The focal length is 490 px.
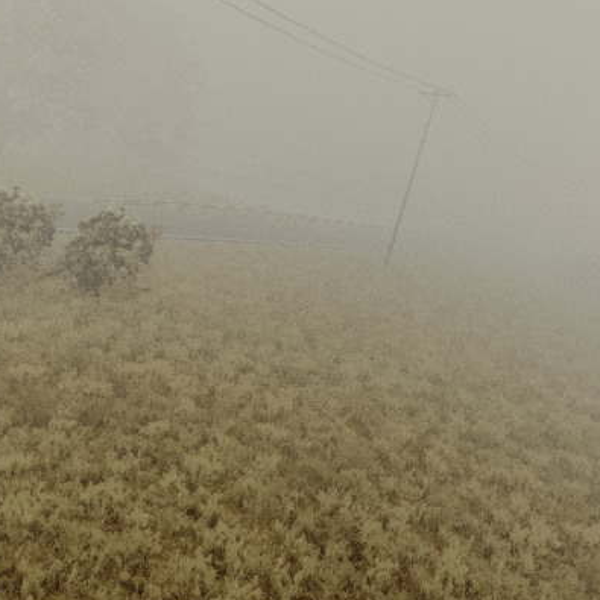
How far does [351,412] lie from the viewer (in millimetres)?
12031

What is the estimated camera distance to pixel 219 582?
688cm

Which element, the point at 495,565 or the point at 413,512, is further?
the point at 413,512

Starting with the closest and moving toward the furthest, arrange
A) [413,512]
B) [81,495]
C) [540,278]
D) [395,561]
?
[81,495] < [395,561] < [413,512] < [540,278]

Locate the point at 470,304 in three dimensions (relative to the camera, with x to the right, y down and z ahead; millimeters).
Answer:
(9631, 174, 27187)

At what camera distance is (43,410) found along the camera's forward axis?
30.5 ft

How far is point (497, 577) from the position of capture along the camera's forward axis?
301 inches

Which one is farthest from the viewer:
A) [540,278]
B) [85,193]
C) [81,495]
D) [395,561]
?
[540,278]

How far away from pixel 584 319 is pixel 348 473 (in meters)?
28.3

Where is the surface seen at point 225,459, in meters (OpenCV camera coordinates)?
(-1.33, 2.84, 9.22)

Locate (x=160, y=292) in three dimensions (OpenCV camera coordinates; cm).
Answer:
(-467, -33, 1660)

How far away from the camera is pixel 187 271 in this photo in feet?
65.0

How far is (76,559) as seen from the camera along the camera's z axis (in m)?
6.75

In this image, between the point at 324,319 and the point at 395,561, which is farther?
the point at 324,319

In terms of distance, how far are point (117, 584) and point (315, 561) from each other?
2.74 m

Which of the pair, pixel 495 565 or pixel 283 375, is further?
pixel 283 375

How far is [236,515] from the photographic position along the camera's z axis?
7.97 meters

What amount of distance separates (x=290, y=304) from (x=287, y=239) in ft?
50.2

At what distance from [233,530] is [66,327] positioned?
24.3ft

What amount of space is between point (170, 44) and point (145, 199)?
21.3m
